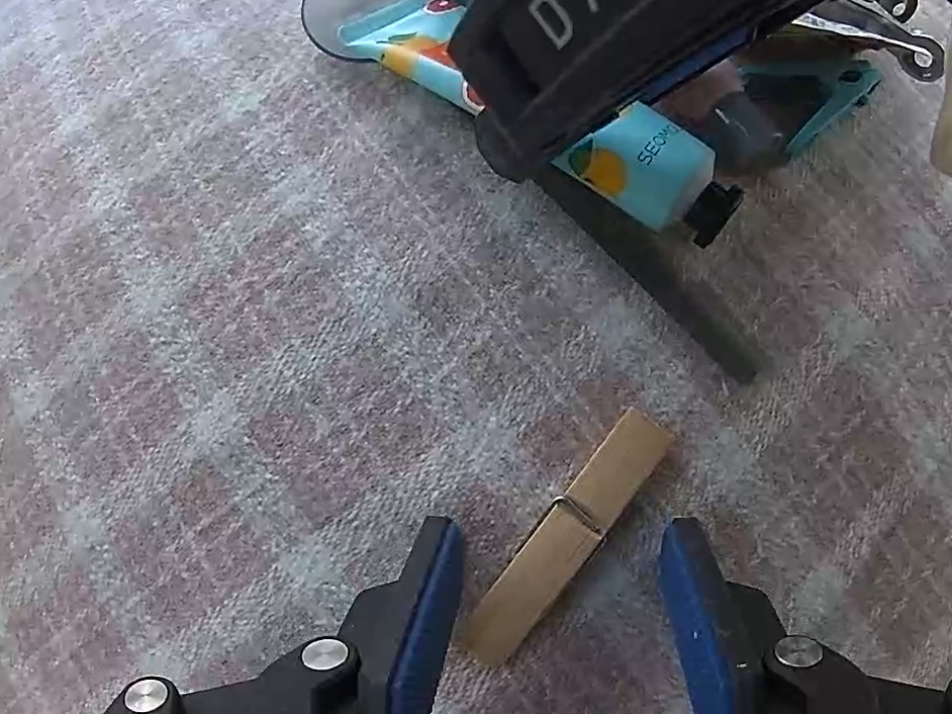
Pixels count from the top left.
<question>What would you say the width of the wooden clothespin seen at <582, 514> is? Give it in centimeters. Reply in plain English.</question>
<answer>The wooden clothespin seen at <582, 514> is roughly 1.2 cm across.</answer>
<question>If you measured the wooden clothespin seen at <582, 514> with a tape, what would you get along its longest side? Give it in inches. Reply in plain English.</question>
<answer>Lengthwise, the wooden clothespin seen at <582, 514> comes in at around 2.5 in.</answer>
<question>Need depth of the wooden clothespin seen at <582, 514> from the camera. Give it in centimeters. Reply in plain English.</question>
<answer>The depth of the wooden clothespin seen at <582, 514> is 12.6 cm.</answer>
